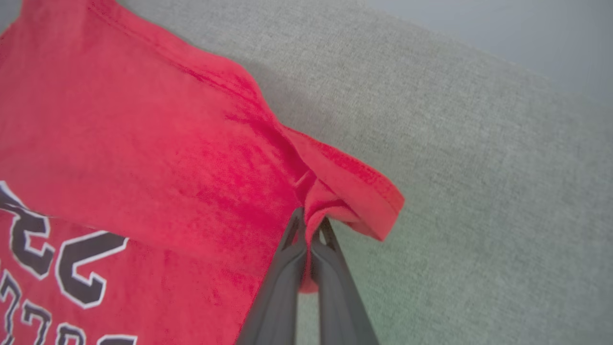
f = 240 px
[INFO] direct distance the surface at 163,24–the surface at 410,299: 26.0cm
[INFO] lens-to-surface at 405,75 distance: 16.7cm
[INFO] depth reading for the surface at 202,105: 16.4cm
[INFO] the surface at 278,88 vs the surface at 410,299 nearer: the surface at 410,299
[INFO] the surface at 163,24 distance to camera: 18.2cm
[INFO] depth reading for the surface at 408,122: 15.8cm
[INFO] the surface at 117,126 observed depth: 16.4cm
